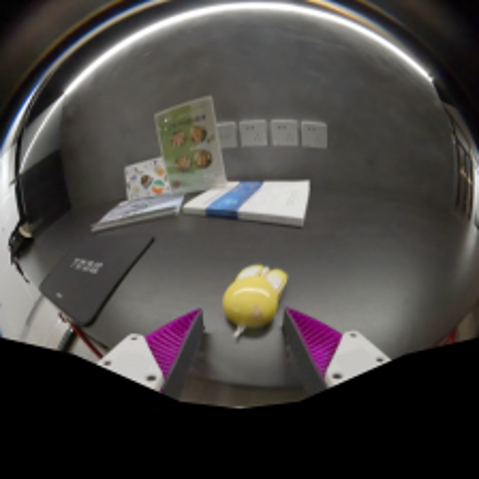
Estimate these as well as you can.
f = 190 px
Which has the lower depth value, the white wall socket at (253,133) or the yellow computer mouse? The yellow computer mouse is the nearer one.
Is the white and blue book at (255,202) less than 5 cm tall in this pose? yes
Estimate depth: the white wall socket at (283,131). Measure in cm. Around 53.2 cm.
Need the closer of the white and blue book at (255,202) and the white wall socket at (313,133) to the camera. Going with the white and blue book.
